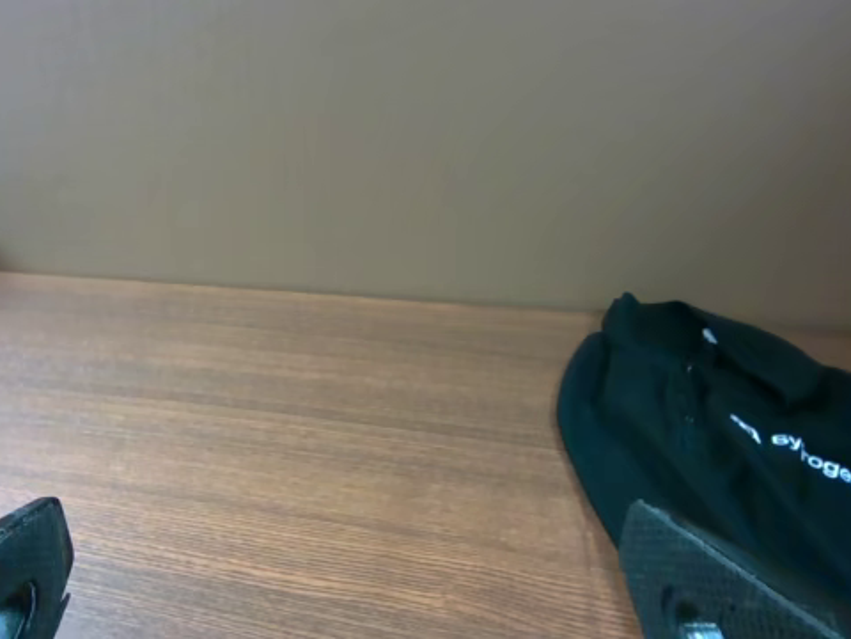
Along the approach direction, how far must the gripper still advance to reach the dark fabric at [727, 432]?
25.8 cm
In order to align with the dark fabric at [727, 432], should the arm translate left or right?
right
